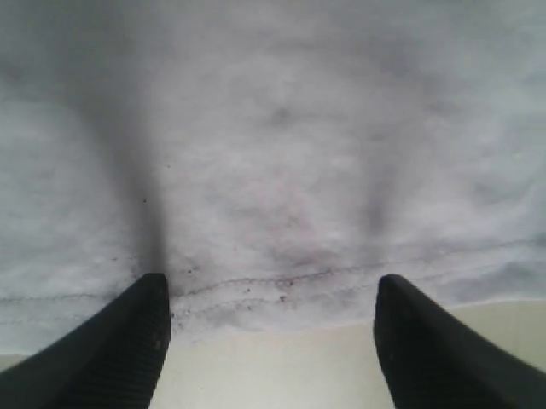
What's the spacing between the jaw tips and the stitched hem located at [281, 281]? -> Close to 22 millimeters.
